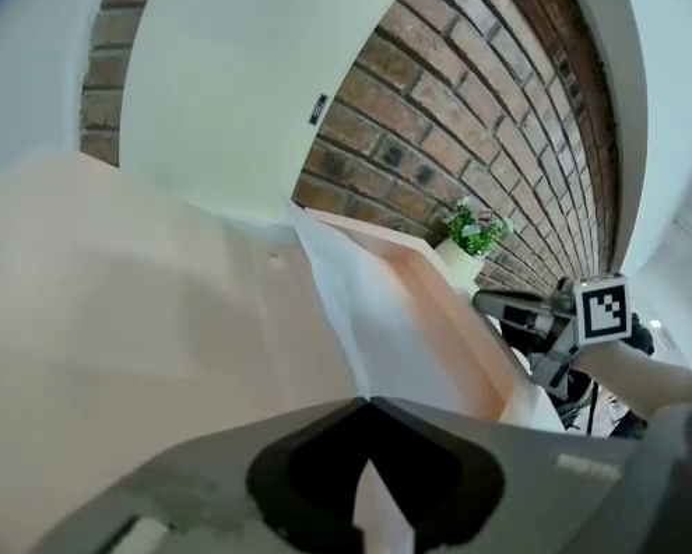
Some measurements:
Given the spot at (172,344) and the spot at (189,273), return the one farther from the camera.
The spot at (189,273).
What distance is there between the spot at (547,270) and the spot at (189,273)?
125.1 cm.
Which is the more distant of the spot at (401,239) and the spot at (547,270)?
The spot at (547,270).
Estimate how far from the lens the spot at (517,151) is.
34.4 cm.
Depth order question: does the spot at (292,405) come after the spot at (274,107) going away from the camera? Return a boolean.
False
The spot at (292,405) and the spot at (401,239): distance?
26.8 cm.
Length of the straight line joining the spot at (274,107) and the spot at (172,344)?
24.9 cm.
